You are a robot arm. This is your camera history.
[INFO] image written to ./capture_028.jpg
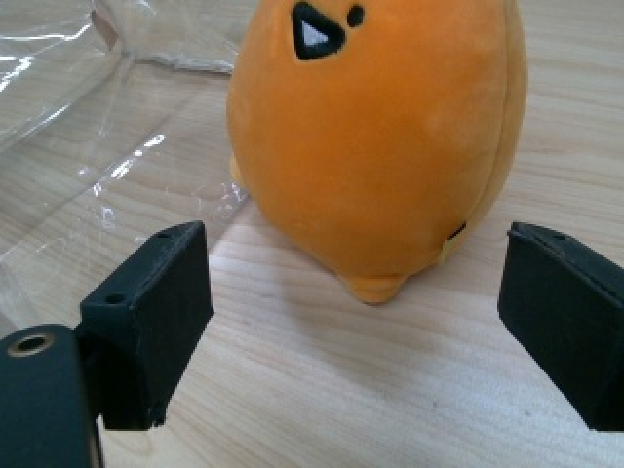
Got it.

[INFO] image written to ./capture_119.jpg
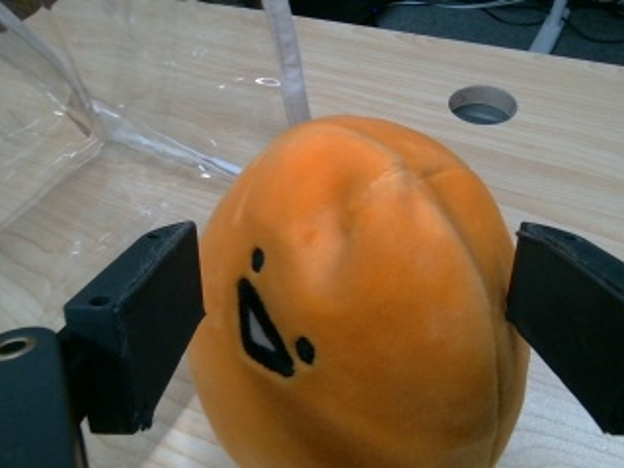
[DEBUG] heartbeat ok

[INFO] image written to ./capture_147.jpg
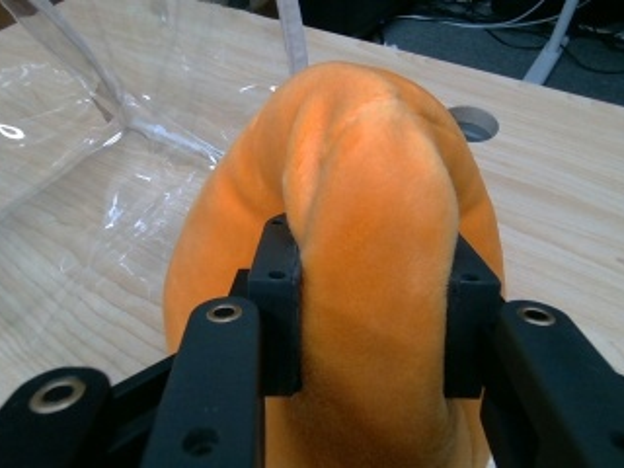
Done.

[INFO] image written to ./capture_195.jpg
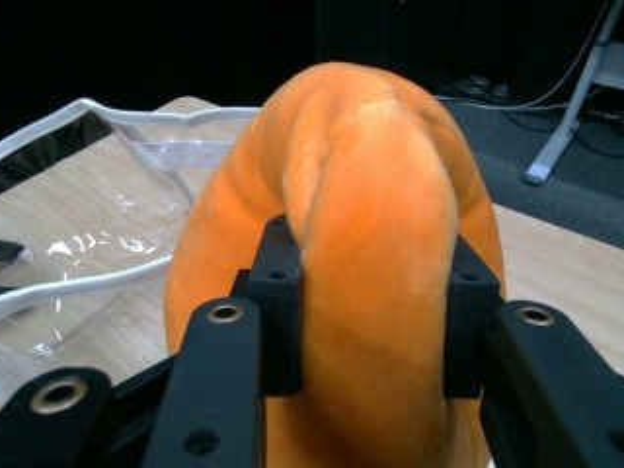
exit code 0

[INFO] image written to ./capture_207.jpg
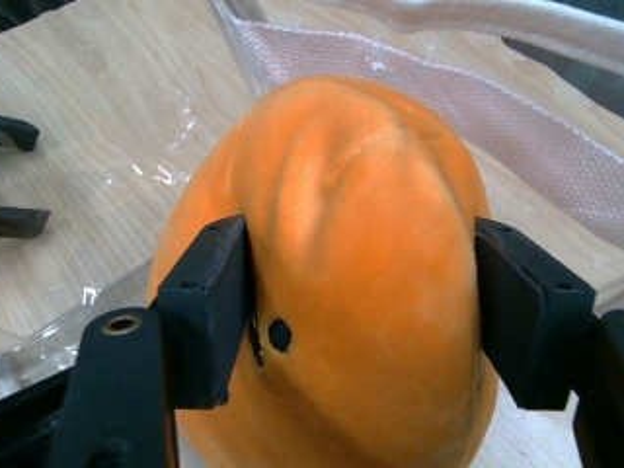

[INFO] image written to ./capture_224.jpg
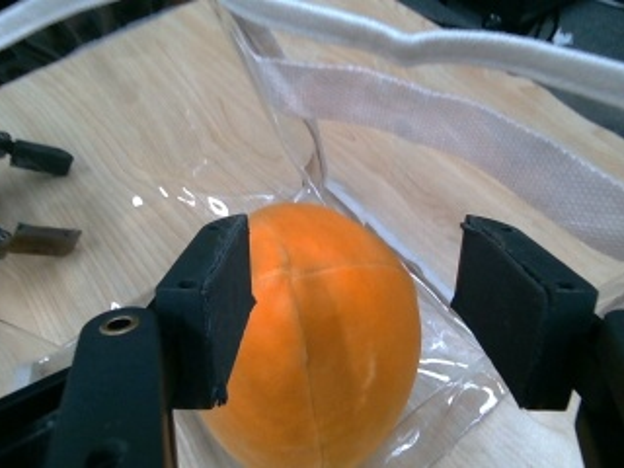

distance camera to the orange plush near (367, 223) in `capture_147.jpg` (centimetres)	7.2
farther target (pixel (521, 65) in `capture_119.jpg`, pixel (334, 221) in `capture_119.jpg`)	pixel (521, 65) in `capture_119.jpg`
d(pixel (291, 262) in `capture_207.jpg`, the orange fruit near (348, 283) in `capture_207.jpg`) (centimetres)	1.3
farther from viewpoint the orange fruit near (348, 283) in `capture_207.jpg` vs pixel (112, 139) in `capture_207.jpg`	pixel (112, 139) in `capture_207.jpg`
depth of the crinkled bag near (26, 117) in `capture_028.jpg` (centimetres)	33.1
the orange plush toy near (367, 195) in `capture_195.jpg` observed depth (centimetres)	7.2
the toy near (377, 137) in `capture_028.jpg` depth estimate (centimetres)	12.8
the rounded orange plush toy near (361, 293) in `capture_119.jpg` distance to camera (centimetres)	7.7
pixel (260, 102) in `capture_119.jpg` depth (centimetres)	35.4
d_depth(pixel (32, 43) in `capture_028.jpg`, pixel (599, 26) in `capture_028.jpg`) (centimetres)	9.7
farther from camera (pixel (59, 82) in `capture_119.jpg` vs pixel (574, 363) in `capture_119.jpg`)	pixel (59, 82) in `capture_119.jpg`
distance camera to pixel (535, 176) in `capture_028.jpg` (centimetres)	22.9
